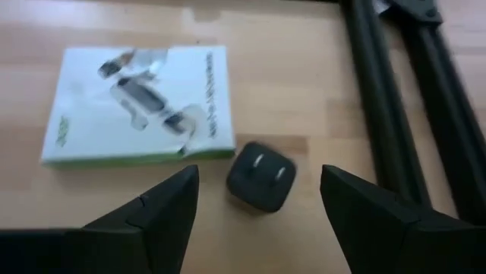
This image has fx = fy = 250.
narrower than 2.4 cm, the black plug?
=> no
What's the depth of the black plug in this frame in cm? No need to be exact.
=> approximately 15 cm
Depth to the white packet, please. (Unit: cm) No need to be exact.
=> approximately 17 cm
